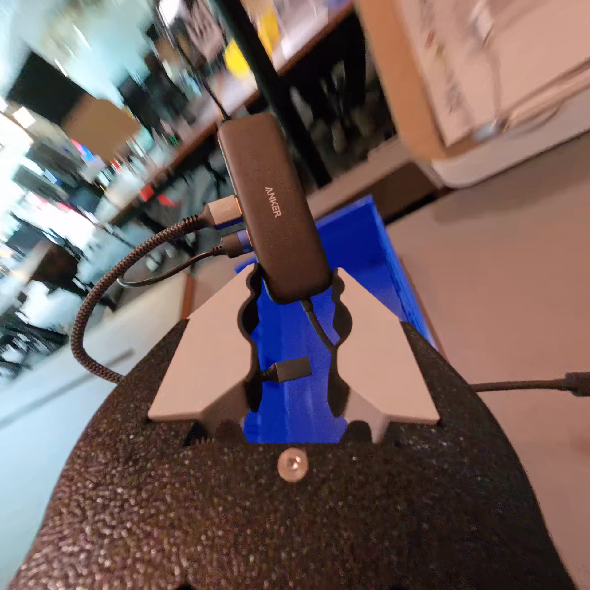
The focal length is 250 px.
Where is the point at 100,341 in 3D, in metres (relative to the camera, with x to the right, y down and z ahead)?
(-0.555, 0.133, 0.706)

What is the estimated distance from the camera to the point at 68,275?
282.0cm

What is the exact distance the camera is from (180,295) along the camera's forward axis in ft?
1.90

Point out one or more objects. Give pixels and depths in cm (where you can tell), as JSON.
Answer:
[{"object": "thick braided cable", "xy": [117, 269]}, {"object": "thin black cable", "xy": [164, 277]}, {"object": "blue plastic bin", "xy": [357, 255], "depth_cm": 35.0}]

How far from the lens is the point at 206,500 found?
0.04 m

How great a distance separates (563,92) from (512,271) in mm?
161

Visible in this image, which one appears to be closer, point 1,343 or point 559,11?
point 559,11

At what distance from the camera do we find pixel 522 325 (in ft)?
0.80

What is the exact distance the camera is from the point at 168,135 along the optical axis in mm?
1414

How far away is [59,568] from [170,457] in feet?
0.06

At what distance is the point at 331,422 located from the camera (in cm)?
29.7

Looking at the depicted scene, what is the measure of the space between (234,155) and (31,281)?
313.9cm

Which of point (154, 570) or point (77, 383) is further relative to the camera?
point (77, 383)

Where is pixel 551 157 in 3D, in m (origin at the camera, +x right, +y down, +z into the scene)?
(0.312, -0.167, 0.301)

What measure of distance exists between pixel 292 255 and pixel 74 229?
222.25 inches

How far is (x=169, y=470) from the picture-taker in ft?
0.16

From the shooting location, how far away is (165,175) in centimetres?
140.3

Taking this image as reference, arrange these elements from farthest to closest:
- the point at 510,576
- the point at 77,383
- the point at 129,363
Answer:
1. the point at 77,383
2. the point at 129,363
3. the point at 510,576
